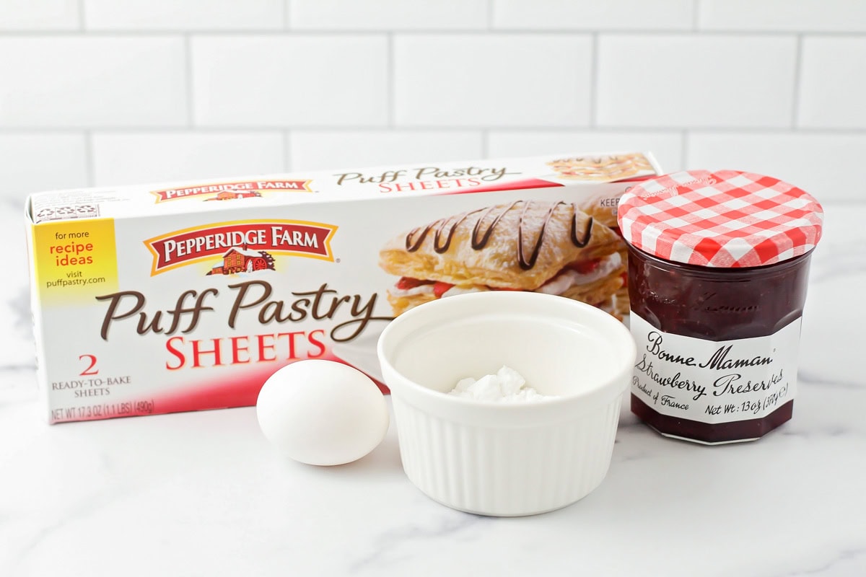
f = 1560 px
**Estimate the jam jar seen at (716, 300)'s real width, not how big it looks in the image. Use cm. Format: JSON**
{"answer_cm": 6.7}

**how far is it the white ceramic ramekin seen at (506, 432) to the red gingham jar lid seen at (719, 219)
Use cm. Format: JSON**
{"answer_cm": 12.6}

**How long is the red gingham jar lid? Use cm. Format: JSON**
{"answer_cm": 8.0}

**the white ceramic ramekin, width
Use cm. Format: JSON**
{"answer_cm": 8.7}

